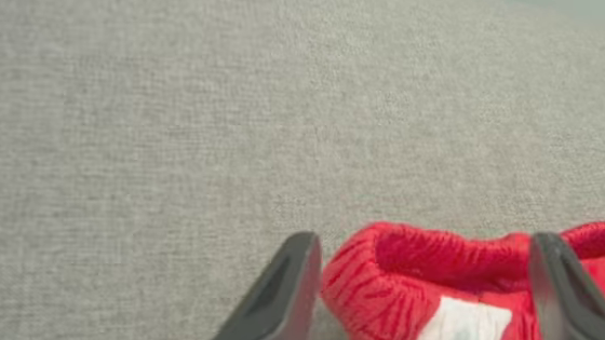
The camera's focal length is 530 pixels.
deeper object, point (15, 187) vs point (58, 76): Point (58, 76).
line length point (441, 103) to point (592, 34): 19.0 centimetres.
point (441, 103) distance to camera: 24.1 centimetres.
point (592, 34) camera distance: 35.0 centimetres.
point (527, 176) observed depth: 21.8 centimetres.
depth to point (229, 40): 24.0 centimetres.
